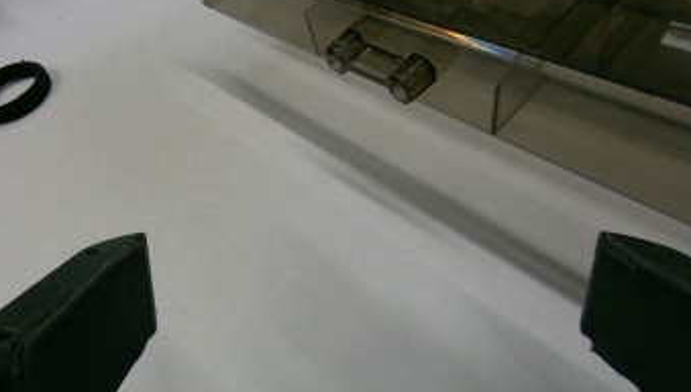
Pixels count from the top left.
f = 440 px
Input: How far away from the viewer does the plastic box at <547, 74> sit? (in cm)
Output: 10.1 cm
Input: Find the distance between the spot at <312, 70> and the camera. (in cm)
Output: 21.2 cm
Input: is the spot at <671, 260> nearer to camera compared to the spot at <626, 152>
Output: yes
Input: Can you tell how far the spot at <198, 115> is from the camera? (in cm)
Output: 20.5 cm
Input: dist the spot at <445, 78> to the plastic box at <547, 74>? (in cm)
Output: 2.8 cm
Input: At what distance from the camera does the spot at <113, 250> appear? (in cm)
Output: 7.7 cm
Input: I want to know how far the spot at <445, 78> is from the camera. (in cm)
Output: 12.3 cm
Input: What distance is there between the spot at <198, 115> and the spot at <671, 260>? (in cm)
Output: 18.5 cm
